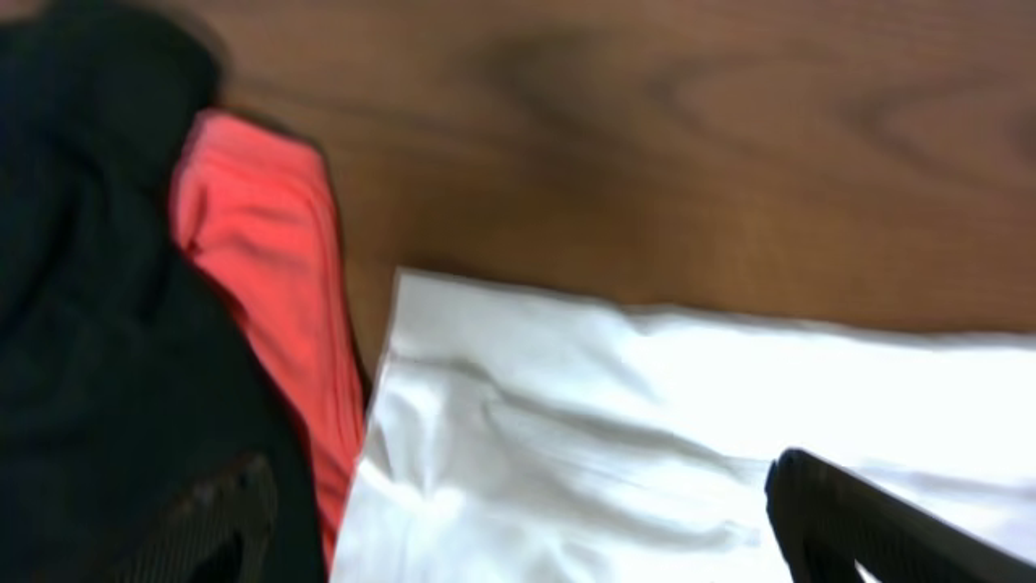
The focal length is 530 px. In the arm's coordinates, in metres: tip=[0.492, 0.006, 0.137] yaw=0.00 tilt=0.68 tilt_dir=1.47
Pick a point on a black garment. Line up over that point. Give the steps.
Black garment: pixel (141, 404)
Going straight down, the gripper lands at: (492, 436)
Offset right in the image ≈ -0.146 m
Offset up in the image ≈ 0.013 m
Image right, in the arm's axes = (cos(yaw), sin(yaw)) = (cos(0.00), sin(0.00)) = (1.000, 0.000)
Image up, in the arm's axes = (-sin(yaw), cos(yaw)) = (0.000, 1.000)
Move = offset right * image right + offset up * image up = -0.146 * (1.000, 0.000) + 0.013 * (0.000, 1.000) = (-0.146, 0.013) m
New position = tip + move = (0.492, 0.006) + (-0.146, 0.013) = (0.346, 0.019) m
Length of the move = sqrt((-0.146)^2 + 0.013^2) = 0.147 m
Lined up to begin with (within 0.02 m)? 0.147 >= 0.02, so no
